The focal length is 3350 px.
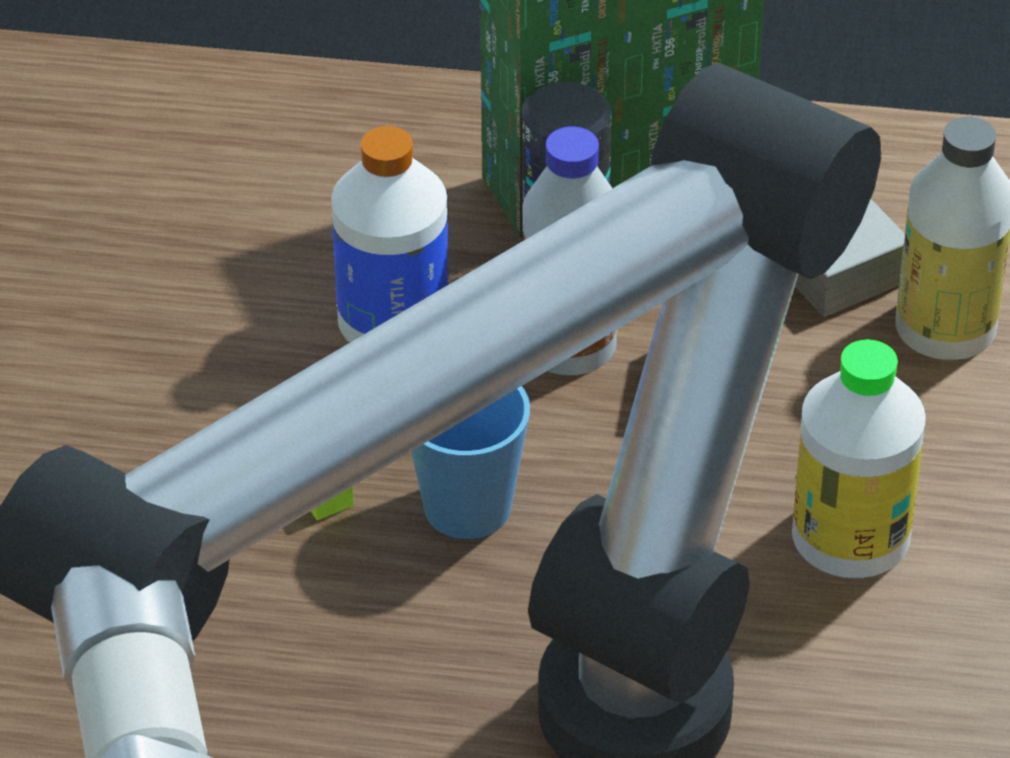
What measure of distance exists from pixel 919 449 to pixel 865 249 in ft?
0.719

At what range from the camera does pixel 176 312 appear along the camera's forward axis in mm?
2049

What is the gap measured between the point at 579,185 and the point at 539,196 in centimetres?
2.7

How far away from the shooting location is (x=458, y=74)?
220.6 cm

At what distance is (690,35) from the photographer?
2035 mm

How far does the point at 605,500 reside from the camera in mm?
1762

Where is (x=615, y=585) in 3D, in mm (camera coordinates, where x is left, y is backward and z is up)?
(-57, -1721, -106)

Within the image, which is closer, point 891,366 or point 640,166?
point 891,366

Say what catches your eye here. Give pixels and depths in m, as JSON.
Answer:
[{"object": "bottle", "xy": [955, 246], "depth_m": 1.952}]

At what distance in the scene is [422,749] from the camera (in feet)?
5.939

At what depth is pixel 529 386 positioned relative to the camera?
2.003m

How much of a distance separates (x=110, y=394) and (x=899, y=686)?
505mm

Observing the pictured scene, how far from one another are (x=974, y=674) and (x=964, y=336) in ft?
0.808

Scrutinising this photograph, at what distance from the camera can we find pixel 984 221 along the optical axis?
76.44 inches

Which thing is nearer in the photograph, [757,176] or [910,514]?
[757,176]

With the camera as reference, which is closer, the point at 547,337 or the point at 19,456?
the point at 547,337

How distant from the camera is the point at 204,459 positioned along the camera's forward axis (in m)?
1.600

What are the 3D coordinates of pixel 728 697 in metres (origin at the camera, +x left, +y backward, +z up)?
(-0.119, -1.793, -0.170)
